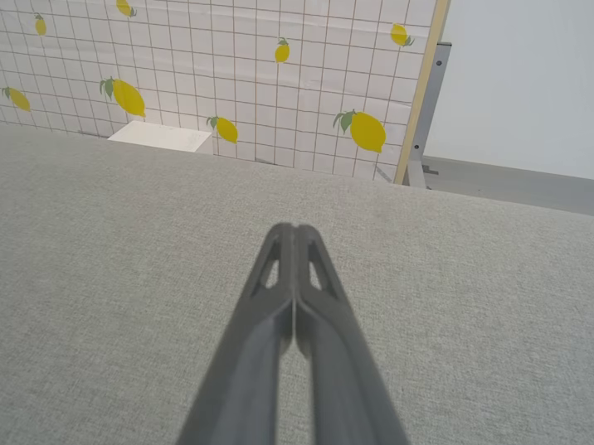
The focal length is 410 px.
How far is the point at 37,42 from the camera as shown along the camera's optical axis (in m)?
0.932

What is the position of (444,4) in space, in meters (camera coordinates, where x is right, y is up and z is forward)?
(0.271, 0.400, 0.733)

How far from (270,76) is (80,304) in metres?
0.718

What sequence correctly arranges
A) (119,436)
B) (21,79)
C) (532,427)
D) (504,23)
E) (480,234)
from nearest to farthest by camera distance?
(119,436)
(532,427)
(480,234)
(504,23)
(21,79)

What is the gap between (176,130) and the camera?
3.247ft

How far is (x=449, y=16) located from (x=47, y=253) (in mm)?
928

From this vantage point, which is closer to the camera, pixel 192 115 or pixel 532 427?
pixel 532 427

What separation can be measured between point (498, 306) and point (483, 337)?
0.036m

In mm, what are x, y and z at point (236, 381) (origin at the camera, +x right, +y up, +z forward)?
(-10, -25, 67)

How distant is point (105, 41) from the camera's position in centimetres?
89.9

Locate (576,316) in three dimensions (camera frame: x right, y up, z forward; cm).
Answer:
(20.2, -6.8, 30.5)

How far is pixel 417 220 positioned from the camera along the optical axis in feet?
1.263

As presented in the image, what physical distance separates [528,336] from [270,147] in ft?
2.546

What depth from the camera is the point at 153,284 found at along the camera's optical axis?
29.0 cm

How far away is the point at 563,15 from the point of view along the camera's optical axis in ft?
2.815

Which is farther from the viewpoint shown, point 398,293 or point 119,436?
point 398,293

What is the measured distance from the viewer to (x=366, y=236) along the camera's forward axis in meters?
0.356

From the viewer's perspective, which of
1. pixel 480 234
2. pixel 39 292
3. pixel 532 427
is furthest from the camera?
pixel 480 234

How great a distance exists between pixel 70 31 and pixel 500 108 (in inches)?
41.00

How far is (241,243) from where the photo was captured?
333mm

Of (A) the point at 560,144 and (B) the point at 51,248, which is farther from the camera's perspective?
(A) the point at 560,144

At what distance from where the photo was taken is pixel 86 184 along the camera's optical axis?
38.5 cm

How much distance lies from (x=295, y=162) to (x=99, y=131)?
1.734ft
